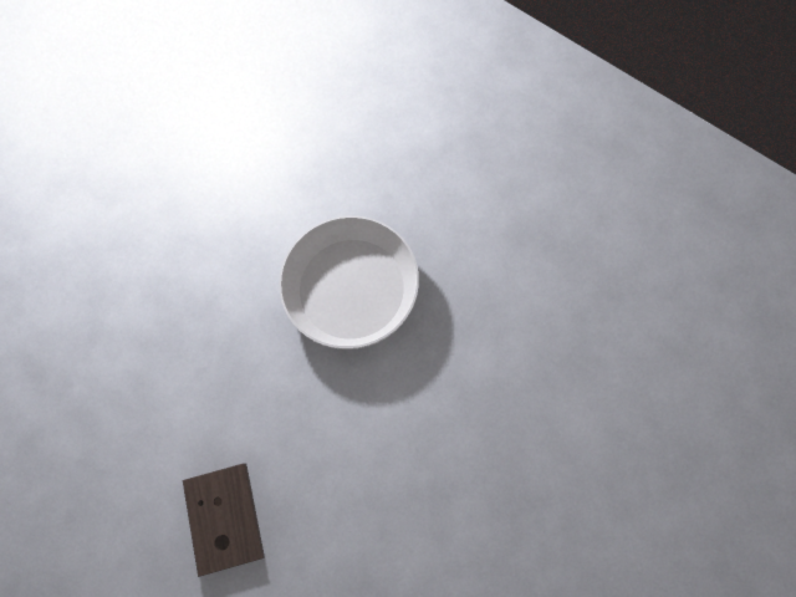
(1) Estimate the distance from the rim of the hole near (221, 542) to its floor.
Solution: 0.8 cm
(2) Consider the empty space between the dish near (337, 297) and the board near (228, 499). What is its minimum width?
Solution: 13.9 cm
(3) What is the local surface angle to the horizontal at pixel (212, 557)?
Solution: 0°
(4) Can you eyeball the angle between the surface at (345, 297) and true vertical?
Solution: 90°
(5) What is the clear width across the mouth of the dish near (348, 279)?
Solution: 14.1 cm
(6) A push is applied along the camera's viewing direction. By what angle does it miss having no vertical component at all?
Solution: 72°
